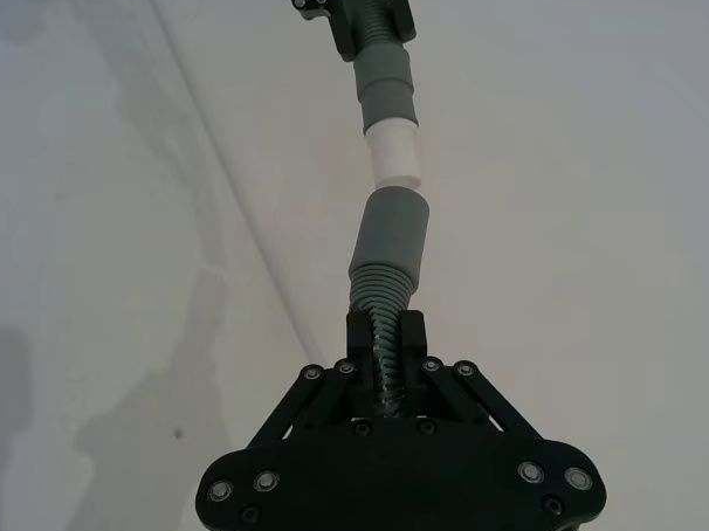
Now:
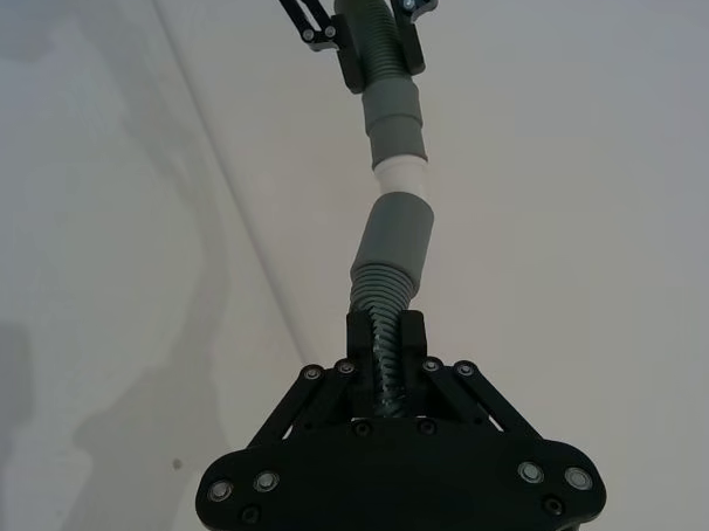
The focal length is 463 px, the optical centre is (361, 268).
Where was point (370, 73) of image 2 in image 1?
[361, 39]
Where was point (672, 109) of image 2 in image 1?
[661, 83]
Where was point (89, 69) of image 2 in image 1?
[82, 48]
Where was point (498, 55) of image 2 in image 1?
[490, 32]
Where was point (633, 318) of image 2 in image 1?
[624, 289]
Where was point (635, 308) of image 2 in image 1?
[626, 279]
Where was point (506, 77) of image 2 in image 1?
[497, 54]
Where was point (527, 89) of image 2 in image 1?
[518, 65]
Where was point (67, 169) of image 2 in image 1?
[62, 147]
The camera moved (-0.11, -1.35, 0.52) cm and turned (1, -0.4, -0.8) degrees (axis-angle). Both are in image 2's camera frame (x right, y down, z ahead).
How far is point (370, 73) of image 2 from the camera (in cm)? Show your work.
Same point in image 1: (361, 39)
Lens distortion: small
Without the rotation = (361, 39) rotated by (-1, 0.4, 0.8) degrees = (367, 49)
Parallax in y = 49 - 73 = -24 px
Pixels from centre = 49 - 268 = -219 px
Depth = (focal length × move down - pixels from centre × move ahead) / parallax = (463 × (-1.35) - (-219) × 0.52) / (-24) = (-625.05 - (-113.88)) / (-24) = -511.17 / (-24) = 21.3 cm
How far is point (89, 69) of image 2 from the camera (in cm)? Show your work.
Same point in image 1: (82, 48)
Lens distortion: small
Without the rotation = (82, 48) rotated by (-1, 0.4, 0.8) degrees = (92, 55)
Parallax in y = 55 - 69 = -14 px
Pixels from centre = 55 - 268 = -213 px
Depth = (focal length × move down - pixels from centre × move ahead) / parallax = (463 × (-1.35) - (-213) × 0.52) / (-14) = (-625.05 - (-110.76)) / (-14) = -514.29 / (-14) = 36.7 cm
